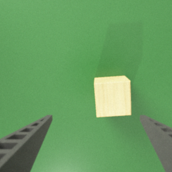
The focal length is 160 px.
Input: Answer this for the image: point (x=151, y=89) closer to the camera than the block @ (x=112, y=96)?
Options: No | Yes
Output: No
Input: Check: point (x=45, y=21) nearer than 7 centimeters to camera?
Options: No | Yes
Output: No
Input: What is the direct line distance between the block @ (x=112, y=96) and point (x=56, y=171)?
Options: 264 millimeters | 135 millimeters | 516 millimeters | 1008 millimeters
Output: 135 millimeters
